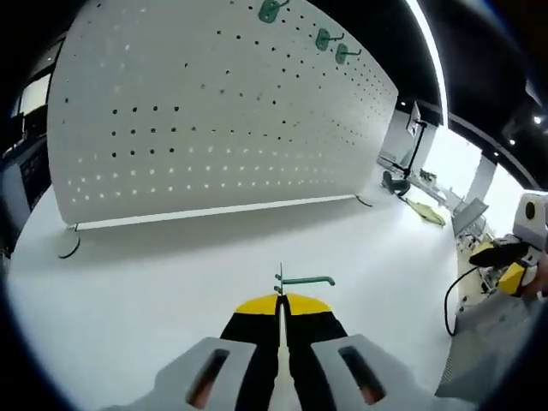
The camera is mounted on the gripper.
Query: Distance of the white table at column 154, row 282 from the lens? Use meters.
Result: 0.143 m
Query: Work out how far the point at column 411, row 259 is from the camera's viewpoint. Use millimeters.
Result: 305 mm
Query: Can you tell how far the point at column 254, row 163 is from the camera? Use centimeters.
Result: 26.6 cm
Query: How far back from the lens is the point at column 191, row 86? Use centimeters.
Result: 15.2 cm
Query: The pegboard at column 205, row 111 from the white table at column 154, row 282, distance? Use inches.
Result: 7.9 in
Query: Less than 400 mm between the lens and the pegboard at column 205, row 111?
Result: yes
